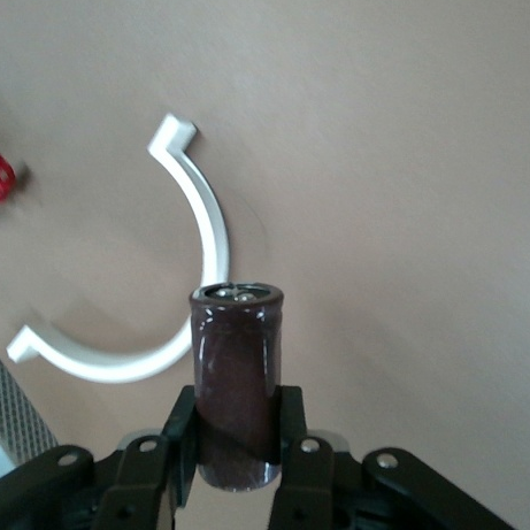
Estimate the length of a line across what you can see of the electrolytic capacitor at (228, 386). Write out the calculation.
Actual size: about 2.6 cm
Edges: (194, 386), (279, 386)
Size in pixels = 279 - 194 = 85 px
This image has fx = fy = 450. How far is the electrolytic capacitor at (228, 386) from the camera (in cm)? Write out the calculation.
Depth = focal length * actual size / size in pixels = 450 * 2.6 / 85 = 13.8 cm
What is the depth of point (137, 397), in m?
0.312
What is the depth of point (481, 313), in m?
0.256
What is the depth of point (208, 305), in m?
0.130
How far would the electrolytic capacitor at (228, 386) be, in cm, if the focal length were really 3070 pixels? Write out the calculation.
Depth = focal length * actual size / size in pixels = 3070 * 2.6 / 85 = 93.9 cm
